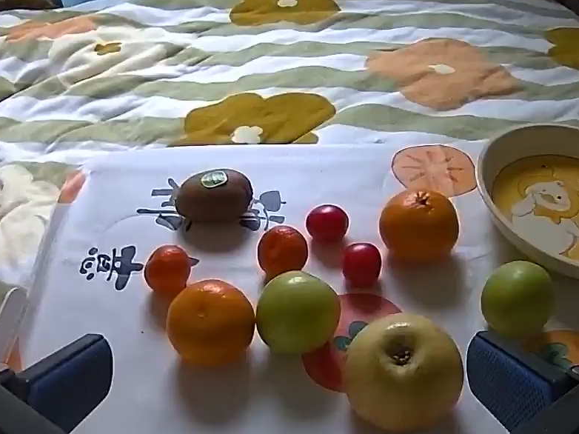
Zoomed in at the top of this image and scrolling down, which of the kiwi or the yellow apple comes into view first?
the kiwi

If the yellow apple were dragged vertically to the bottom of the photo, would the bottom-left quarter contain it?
no

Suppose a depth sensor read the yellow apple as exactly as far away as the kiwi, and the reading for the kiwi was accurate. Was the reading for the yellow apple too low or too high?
too high

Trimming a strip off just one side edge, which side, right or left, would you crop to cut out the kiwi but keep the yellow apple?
left

